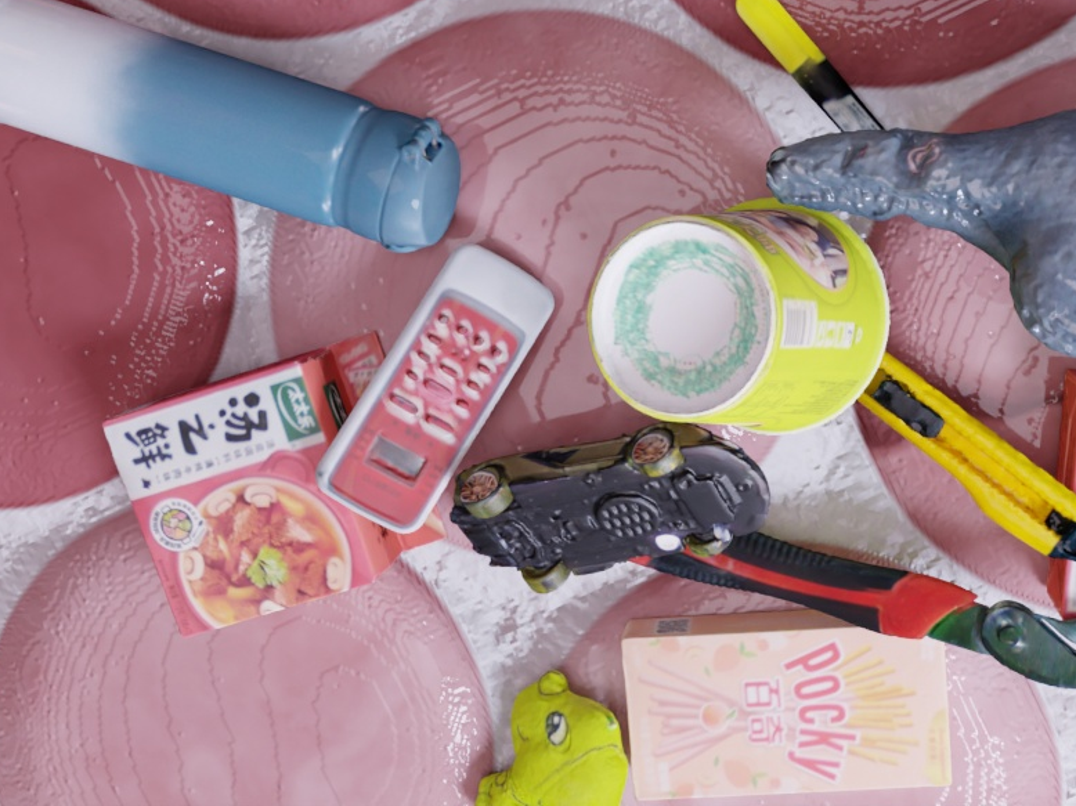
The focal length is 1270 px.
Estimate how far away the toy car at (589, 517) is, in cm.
58.9
